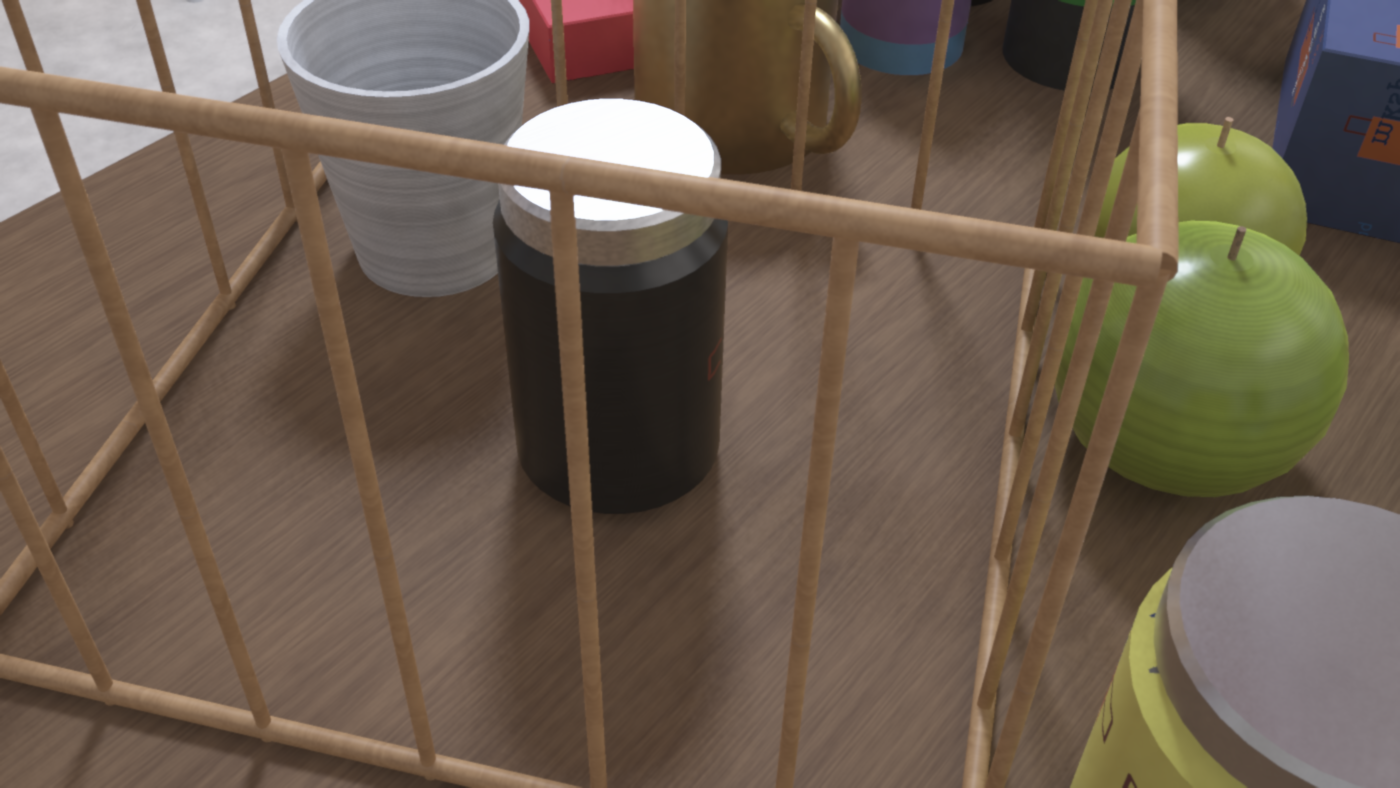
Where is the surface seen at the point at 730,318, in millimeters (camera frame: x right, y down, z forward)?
(11, -27, 492)

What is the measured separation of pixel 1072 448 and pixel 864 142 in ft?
0.590

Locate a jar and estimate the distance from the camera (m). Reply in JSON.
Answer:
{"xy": [625, 313], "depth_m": 0.364}

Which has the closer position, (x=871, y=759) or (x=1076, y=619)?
(x=871, y=759)

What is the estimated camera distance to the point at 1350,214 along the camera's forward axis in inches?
20.82

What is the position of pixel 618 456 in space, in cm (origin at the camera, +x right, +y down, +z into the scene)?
(-2.3, 1.8, 40.1)

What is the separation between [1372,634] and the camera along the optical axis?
0.893 ft

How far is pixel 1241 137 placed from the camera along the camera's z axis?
465mm

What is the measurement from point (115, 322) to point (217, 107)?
0.203 ft

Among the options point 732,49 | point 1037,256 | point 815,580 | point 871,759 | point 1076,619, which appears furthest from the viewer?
point 732,49

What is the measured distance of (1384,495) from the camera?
43.7 cm

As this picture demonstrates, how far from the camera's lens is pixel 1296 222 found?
456 mm

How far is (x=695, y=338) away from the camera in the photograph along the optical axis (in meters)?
0.383

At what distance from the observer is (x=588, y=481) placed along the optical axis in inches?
10.51

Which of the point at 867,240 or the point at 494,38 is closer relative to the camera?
the point at 867,240

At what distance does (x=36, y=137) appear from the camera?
164.2 centimetres

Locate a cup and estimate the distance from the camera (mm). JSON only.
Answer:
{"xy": [408, 52], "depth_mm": 498}

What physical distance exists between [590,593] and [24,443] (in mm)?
198

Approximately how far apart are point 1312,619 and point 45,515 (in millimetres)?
350
